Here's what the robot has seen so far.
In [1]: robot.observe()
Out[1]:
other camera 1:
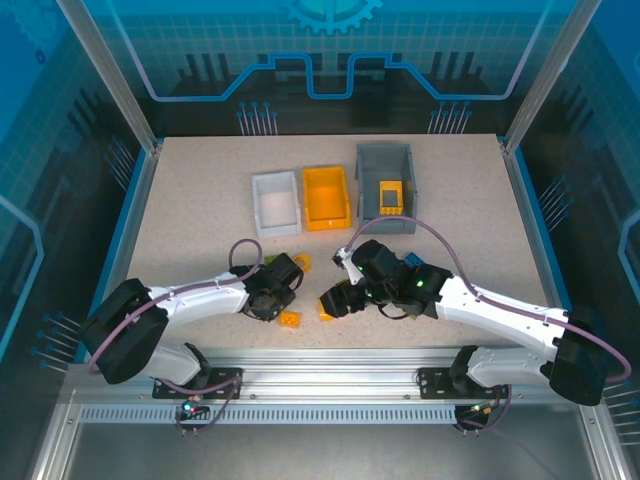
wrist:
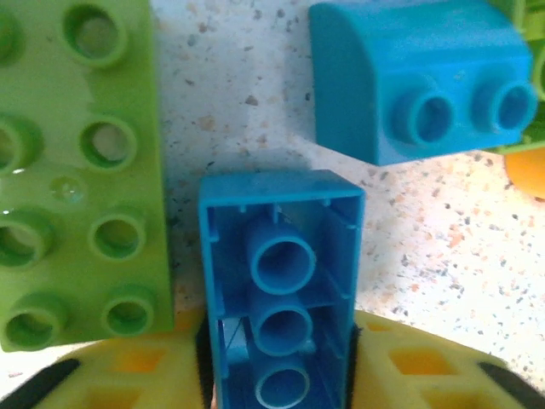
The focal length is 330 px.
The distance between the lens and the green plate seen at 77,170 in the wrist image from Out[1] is 5.6 centimetres.
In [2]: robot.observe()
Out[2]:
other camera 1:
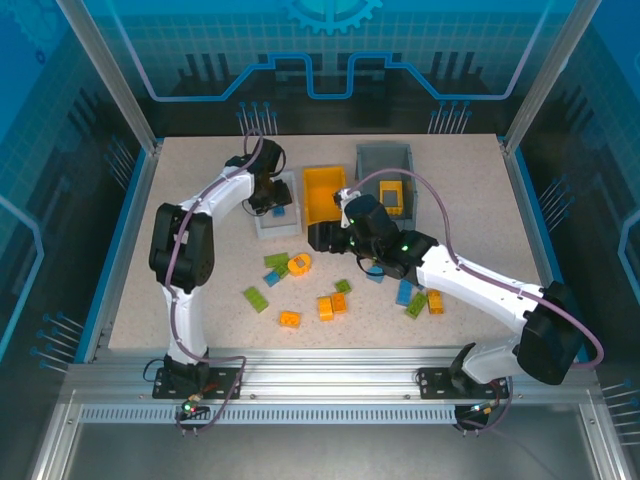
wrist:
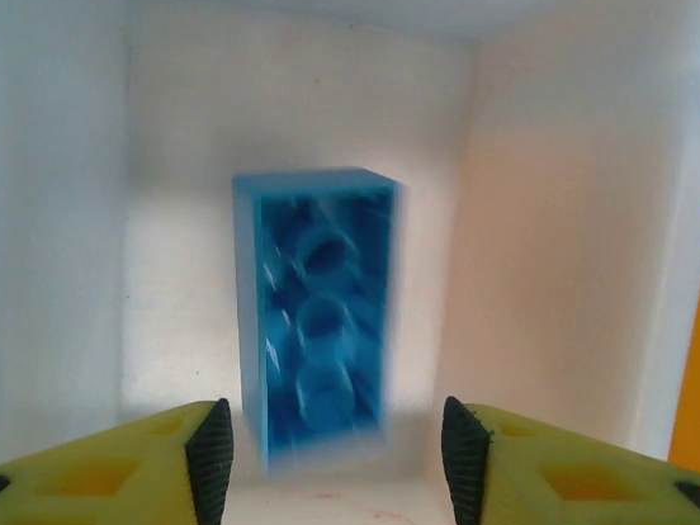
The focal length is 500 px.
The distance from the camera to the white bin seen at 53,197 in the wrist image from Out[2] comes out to 11.5 centimetres.
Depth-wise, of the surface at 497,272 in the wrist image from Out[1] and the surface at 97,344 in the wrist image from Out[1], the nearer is the surface at 97,344 in the wrist image from Out[1].
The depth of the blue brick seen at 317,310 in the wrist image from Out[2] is 11.3 centimetres.
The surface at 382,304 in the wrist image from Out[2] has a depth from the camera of 11.7 centimetres.
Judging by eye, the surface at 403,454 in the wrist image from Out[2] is 16.8 centimetres from the camera.
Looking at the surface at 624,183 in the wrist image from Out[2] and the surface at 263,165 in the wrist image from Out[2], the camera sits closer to the surface at 624,183 in the wrist image from Out[2].
